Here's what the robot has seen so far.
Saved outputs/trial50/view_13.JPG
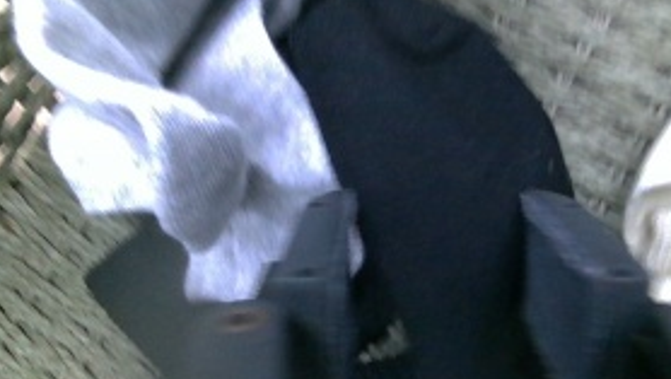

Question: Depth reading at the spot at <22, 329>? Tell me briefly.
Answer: Close to 18.0 cm.

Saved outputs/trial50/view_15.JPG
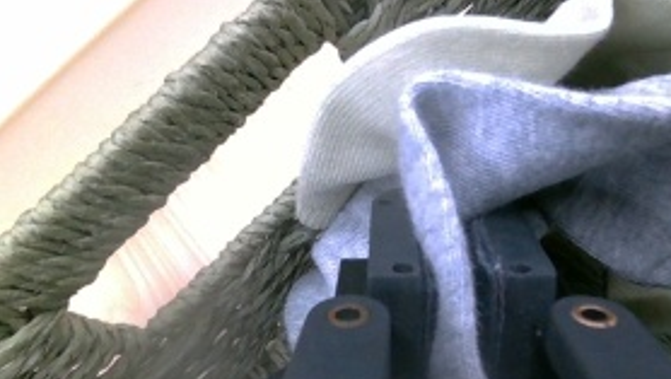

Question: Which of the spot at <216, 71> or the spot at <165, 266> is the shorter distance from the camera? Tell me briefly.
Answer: the spot at <216, 71>

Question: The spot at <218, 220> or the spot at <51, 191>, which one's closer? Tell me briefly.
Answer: The spot at <51, 191> is closer.

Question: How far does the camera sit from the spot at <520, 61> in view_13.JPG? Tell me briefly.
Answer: Looks like 15.2 cm.

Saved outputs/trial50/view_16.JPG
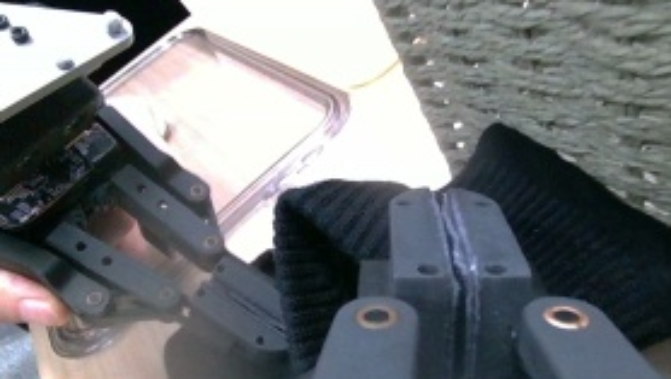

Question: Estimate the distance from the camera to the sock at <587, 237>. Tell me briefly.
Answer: Roughly 13.2 cm.

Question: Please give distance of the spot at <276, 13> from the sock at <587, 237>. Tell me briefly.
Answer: 34.7 cm or so.

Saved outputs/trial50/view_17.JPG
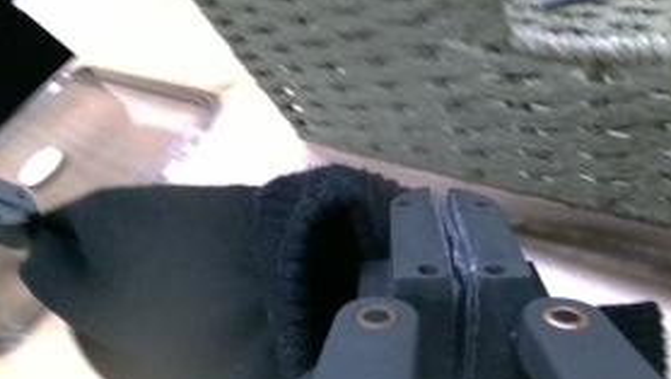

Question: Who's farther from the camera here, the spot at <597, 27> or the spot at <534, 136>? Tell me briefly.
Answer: the spot at <597, 27>

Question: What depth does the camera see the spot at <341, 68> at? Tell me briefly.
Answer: The camera is 20.3 cm from the spot at <341, 68>.

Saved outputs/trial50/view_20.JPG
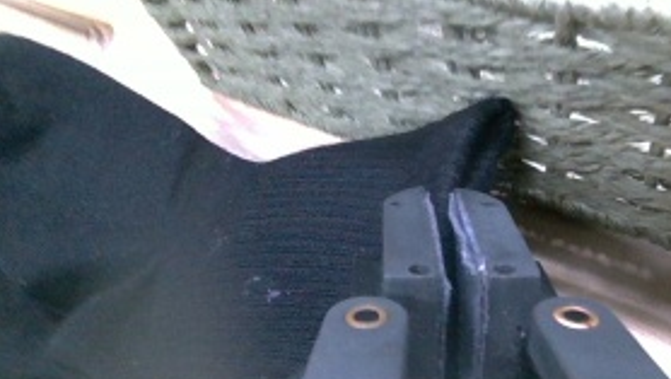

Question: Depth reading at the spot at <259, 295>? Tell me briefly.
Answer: It's roughly 13.1 cm from the lens.

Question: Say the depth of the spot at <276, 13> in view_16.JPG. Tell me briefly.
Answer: Its depth is about 42.4 cm.

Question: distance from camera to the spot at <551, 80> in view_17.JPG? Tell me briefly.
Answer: The spot at <551, 80> in view_17.JPG sits about 13.8 cm away.

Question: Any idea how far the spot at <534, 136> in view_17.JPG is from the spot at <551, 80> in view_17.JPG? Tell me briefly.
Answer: Roughly 2.7 cm in a straight line.

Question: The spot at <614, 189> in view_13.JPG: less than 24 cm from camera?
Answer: yes

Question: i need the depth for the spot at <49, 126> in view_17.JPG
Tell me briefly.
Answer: Approximately 49.6 cm.

